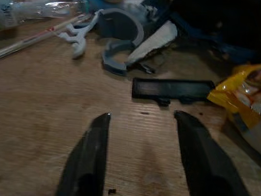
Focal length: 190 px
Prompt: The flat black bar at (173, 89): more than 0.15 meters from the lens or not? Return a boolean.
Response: True

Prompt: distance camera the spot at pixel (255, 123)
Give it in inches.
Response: 6.1

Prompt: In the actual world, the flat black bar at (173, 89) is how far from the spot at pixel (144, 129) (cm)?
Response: 6.0

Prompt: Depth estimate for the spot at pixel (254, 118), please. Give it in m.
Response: 0.156

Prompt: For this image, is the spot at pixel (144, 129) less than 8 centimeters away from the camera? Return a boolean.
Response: False

